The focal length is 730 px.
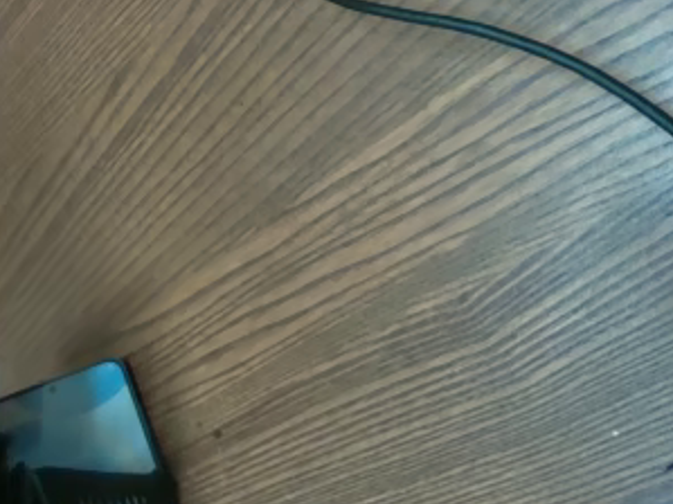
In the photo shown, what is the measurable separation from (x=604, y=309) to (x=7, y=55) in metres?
0.379

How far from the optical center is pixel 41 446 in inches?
16.18

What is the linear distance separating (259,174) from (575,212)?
0.486 feet

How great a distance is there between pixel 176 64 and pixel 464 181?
169mm

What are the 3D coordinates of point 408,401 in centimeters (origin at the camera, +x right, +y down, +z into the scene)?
(3.0, 6.2, 30.7)

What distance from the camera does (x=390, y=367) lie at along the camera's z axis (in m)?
0.310

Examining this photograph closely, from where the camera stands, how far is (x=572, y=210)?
0.260 meters

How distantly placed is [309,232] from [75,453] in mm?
189

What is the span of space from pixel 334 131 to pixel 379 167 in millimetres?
28

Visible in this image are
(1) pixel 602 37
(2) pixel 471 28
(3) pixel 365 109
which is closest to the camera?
(1) pixel 602 37

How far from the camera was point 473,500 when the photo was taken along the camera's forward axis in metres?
0.294

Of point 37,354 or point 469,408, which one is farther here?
point 37,354

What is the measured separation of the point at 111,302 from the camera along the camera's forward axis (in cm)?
40.9

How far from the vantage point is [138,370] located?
40.1cm

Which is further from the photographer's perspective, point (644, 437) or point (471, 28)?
point (471, 28)

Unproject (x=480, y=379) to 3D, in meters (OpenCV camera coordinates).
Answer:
(0.057, 0.049, 0.287)

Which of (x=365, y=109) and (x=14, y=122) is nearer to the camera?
(x=365, y=109)

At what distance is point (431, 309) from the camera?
0.297 meters

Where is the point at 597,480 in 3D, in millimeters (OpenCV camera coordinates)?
(94, 82, 264)

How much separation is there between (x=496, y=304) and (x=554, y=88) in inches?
3.31

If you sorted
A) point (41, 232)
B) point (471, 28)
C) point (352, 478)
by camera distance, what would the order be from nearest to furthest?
1. point (471, 28)
2. point (352, 478)
3. point (41, 232)

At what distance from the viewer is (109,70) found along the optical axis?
1.298ft

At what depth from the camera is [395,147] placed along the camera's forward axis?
299mm
